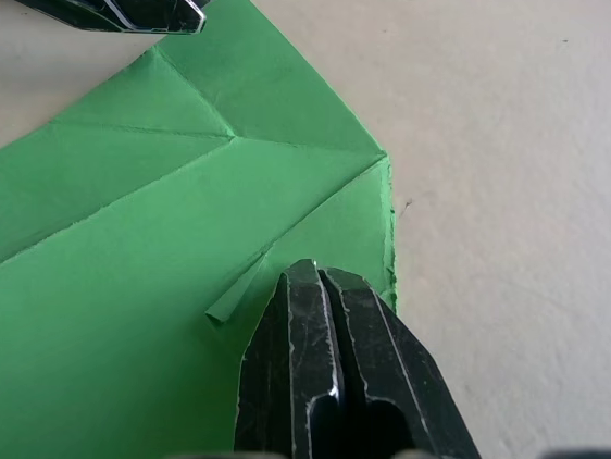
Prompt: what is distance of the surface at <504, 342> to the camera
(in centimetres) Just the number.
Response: 10.7

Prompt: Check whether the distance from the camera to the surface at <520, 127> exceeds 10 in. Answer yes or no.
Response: no

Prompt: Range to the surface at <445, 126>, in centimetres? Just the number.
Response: 13.8

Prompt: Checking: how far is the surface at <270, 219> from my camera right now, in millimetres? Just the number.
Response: 115

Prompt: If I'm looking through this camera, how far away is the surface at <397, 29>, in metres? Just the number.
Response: 0.157

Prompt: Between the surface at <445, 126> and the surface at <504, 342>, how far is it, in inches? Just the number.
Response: 2.7

